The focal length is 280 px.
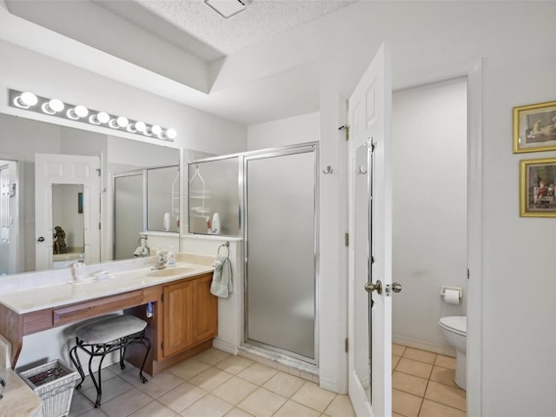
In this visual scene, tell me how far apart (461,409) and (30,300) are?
282 centimetres

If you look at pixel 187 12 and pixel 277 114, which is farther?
pixel 277 114

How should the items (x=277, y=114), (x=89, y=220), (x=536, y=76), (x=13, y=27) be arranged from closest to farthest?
(x=536, y=76) < (x=13, y=27) < (x=89, y=220) < (x=277, y=114)

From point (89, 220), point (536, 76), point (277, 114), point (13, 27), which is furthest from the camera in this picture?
point (277, 114)

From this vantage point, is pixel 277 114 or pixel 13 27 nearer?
pixel 13 27

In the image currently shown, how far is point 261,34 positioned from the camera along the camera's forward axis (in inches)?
90.2

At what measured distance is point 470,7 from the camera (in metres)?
1.49

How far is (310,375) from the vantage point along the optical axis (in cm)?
219

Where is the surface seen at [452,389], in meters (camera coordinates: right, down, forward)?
(1.29, 1.33, 2.03)

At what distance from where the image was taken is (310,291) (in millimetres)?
2268

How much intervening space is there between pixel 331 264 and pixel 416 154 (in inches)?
57.4

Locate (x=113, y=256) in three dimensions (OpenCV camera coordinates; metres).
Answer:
(-1.44, 0.42, 2.53)

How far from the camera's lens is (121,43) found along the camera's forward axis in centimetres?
215

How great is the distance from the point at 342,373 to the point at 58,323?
186 centimetres

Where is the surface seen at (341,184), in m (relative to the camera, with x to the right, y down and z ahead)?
(0.45, -0.17, 1.97)

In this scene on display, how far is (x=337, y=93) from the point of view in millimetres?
2010

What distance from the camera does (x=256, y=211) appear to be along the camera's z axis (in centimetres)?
258

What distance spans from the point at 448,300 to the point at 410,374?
70 cm

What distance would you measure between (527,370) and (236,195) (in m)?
2.34

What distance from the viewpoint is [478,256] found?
57.6 inches

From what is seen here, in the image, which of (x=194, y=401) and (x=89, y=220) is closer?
(x=194, y=401)

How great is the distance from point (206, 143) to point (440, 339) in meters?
3.14

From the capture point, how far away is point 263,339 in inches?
100
